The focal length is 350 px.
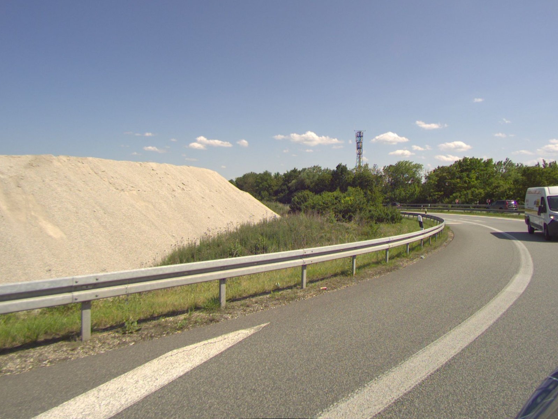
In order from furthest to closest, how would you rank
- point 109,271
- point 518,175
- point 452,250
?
point 518,175, point 109,271, point 452,250

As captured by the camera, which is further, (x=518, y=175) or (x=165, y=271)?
(x=518, y=175)

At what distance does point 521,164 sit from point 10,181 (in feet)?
263

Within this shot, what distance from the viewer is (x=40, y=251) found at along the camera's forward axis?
2252 cm

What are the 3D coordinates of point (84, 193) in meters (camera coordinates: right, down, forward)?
(-16.66, -1.34, 29.65)

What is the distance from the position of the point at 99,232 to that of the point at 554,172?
63.4 meters

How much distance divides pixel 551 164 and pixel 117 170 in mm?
64396

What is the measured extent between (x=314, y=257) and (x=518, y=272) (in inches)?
202

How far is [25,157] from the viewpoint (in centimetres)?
2969

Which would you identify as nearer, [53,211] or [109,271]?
[109,271]

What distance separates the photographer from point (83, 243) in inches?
985

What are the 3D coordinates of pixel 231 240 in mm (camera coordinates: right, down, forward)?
(-3512, 2162, 25375)

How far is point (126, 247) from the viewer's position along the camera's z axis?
2660 cm

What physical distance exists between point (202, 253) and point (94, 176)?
1678cm

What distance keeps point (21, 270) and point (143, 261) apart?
24.8ft

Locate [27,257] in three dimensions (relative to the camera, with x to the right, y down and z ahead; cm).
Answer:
(-1570, 288, 2173)

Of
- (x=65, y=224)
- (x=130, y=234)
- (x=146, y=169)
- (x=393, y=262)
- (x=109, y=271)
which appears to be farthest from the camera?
(x=146, y=169)

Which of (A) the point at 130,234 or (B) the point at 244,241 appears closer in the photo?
(B) the point at 244,241

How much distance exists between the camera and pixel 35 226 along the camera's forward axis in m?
24.1

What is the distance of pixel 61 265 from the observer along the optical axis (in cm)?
2252

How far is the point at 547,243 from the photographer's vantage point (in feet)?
46.5

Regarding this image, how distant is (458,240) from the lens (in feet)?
54.8

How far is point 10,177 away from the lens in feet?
87.7
